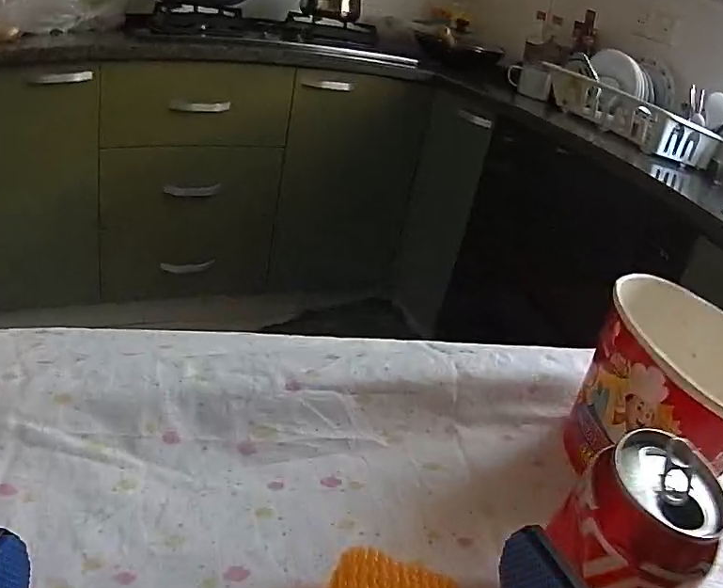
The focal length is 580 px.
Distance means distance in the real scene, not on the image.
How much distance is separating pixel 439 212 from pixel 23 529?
1.43 metres

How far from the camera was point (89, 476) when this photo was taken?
247 millimetres

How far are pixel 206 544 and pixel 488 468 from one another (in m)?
0.17

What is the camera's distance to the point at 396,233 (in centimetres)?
172.4

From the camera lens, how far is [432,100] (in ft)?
5.03

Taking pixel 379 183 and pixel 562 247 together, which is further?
pixel 379 183

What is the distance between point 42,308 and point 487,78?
1.41 metres

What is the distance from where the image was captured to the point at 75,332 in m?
0.33

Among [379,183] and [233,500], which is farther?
[379,183]

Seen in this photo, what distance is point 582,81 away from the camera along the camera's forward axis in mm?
1358

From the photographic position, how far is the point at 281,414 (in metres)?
0.31

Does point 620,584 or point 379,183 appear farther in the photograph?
point 379,183

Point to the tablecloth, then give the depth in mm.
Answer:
[168,454], 273 mm

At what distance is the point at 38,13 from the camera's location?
3.934 ft

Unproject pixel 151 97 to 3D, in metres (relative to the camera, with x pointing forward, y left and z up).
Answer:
(1.229, 0.464, 0.470)

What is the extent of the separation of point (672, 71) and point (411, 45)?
2.667 ft

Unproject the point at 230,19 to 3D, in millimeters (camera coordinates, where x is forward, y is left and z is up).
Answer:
(1435, 322, 764)

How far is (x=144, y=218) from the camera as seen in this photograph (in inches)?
53.69
